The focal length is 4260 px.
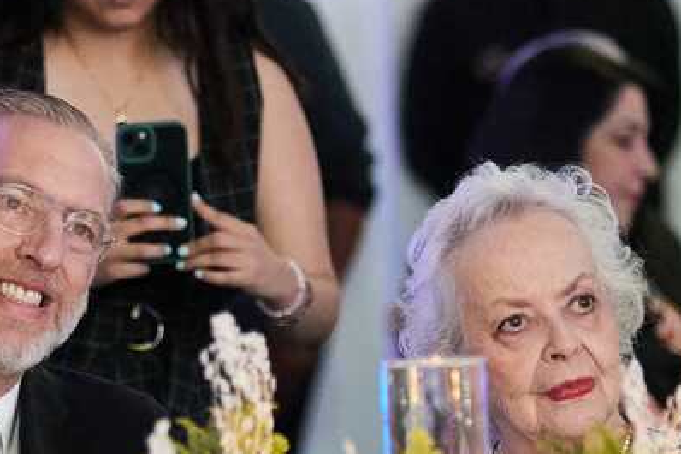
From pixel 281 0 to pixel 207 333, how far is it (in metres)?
1.81

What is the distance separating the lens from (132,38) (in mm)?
6044

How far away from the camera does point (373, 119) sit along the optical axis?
426 inches

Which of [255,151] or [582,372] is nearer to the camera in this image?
[582,372]

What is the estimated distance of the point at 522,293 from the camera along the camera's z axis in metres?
5.11

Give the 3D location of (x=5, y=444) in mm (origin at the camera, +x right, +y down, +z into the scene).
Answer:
(-391, 254, 4969)

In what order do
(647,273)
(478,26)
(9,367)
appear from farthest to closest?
1. (478,26)
2. (647,273)
3. (9,367)

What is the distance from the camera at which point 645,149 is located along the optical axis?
26.6ft

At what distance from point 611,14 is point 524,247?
221 inches

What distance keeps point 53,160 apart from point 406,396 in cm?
153

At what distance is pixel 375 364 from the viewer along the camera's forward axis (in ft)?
35.2

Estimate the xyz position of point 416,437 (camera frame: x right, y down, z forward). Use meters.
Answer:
(0.06, 0.17, 3.52)

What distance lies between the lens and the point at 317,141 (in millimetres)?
7761

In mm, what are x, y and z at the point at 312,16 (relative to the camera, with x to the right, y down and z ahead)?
(-52, -388, 7871)

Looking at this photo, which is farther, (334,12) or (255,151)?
(334,12)

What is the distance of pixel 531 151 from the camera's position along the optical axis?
318 inches

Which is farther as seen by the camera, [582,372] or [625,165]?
[625,165]

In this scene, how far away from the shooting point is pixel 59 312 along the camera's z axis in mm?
4994

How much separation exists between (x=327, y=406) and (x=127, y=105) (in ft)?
15.6

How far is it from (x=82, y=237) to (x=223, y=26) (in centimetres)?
108

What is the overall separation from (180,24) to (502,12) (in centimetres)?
456

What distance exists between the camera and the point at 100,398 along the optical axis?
5121 mm

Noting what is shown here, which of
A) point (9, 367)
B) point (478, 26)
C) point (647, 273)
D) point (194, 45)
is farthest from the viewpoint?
point (478, 26)
